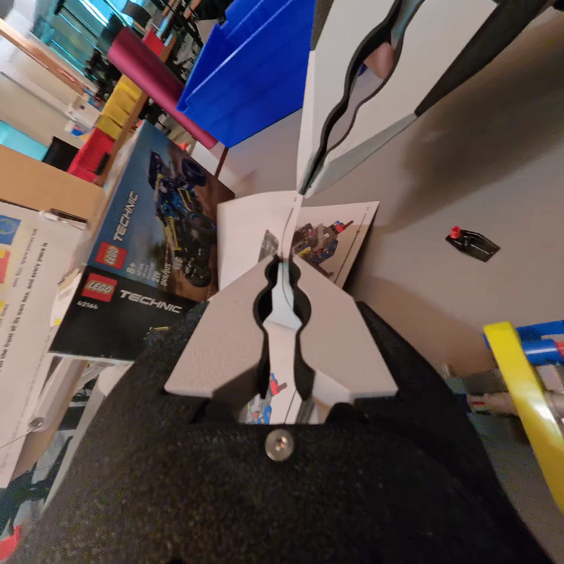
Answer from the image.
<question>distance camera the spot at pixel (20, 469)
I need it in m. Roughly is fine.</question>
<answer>0.24 metres.</answer>
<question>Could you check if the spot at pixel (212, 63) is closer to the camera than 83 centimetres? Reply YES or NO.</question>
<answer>YES.</answer>
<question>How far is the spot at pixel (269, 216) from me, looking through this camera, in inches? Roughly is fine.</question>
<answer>6 inches.</answer>
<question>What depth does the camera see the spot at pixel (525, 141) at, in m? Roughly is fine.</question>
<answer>0.16 metres.</answer>
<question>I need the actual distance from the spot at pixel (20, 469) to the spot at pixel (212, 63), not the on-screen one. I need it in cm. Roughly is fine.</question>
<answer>64 centimetres.</answer>
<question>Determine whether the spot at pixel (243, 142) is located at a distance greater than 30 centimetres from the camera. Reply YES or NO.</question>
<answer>YES.</answer>
